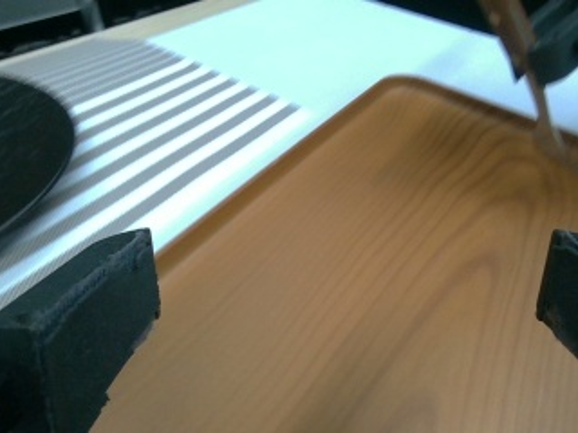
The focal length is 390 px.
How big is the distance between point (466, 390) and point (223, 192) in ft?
0.58

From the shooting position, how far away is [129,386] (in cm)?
16.5

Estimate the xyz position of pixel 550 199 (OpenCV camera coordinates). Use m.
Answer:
(0.181, -0.012, 0.259)

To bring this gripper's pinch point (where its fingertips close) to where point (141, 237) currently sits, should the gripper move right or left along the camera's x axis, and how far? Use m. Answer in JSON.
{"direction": "left", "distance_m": 0.047}

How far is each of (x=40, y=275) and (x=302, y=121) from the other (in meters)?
0.21

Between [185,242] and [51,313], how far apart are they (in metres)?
0.16

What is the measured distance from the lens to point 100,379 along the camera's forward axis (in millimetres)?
68

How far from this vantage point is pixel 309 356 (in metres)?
0.18

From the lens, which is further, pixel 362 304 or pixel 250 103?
pixel 250 103

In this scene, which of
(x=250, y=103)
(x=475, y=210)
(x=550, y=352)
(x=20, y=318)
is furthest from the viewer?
(x=250, y=103)

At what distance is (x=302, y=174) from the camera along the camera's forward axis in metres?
0.27

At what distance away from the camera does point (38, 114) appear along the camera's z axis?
27.2cm

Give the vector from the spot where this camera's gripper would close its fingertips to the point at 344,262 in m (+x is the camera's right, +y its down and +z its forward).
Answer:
(0.014, 0.019, 0.103)

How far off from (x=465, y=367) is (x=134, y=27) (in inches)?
19.82

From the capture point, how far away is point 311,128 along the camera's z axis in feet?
1.02

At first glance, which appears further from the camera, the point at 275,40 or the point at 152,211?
the point at 275,40

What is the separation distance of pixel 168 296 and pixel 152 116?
0.567 ft

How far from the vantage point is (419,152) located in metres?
0.29

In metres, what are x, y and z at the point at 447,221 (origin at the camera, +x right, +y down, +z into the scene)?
(0.100, 0.003, 0.241)

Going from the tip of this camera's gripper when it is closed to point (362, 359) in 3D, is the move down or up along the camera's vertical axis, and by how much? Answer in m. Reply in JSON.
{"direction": "down", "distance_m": 0.059}

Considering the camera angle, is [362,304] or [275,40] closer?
[362,304]

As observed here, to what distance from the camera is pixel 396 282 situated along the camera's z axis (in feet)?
0.68

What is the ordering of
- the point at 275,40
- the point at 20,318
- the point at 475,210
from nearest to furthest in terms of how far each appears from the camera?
1. the point at 20,318
2. the point at 475,210
3. the point at 275,40

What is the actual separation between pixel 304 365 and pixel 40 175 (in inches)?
7.14

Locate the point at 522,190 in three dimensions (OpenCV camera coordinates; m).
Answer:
(0.165, -0.018, 0.265)

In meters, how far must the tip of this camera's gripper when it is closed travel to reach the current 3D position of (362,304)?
0.10

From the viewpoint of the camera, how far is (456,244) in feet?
0.75
